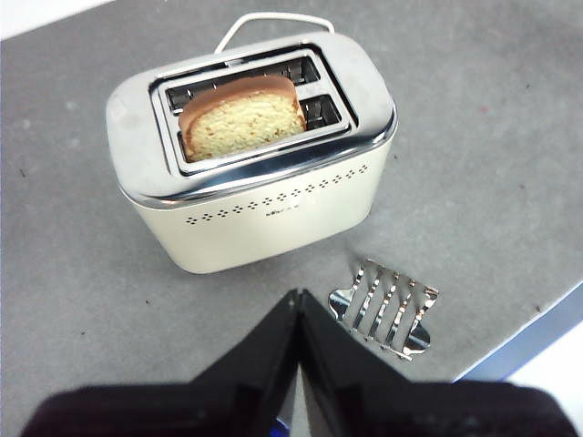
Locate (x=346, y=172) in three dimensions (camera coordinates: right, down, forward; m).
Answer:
(0.042, -0.041, 0.363)

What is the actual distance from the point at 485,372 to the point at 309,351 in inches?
16.18

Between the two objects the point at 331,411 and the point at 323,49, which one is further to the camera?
the point at 323,49

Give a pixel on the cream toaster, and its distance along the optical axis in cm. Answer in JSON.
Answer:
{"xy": [264, 206], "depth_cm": 35.9}

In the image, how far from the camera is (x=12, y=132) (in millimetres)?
582

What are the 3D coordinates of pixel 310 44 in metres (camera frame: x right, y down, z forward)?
(0.011, -0.167, 0.395)

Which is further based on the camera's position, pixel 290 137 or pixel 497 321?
pixel 497 321

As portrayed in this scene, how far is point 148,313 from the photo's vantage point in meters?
0.462

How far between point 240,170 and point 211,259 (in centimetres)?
13.8

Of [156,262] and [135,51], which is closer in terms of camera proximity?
[156,262]

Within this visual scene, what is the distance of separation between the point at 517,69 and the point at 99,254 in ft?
2.111

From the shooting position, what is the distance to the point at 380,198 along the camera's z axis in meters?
0.528

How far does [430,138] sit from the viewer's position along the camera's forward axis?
0.570 metres

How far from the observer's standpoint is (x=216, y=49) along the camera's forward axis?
0.621 metres

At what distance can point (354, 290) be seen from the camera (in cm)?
47.2

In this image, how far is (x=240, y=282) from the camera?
478mm

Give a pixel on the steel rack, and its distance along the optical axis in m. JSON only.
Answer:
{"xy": [388, 304], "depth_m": 0.465}

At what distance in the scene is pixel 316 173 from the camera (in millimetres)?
345
